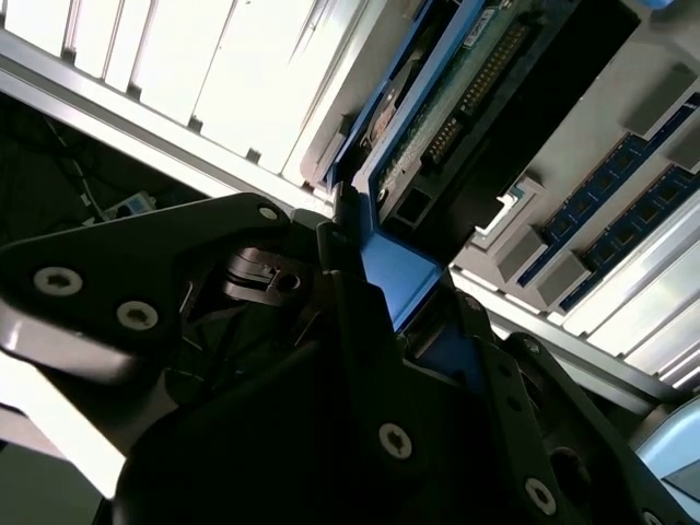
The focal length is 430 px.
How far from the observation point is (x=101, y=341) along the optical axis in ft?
0.200

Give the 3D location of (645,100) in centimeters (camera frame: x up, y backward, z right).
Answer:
(9.0, -24.0, 16.7)

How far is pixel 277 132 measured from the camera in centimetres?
26.9

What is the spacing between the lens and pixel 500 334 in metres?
0.335

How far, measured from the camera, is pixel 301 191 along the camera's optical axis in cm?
28.8

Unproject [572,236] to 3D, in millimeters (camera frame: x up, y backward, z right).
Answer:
(14, -256, 133)

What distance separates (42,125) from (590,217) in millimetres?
1304

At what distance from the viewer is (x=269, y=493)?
0.057 meters

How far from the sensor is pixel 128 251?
77 millimetres

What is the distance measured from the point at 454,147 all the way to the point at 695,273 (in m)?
0.285

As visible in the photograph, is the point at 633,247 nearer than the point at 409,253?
No

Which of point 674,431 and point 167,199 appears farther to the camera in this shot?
point 167,199

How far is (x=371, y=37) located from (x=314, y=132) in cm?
6.3

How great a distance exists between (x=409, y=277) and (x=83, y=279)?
0.281 feet

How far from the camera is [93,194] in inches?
46.80

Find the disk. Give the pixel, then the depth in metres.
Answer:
(438, 131), 0.122 metres

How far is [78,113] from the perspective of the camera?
0.870 feet
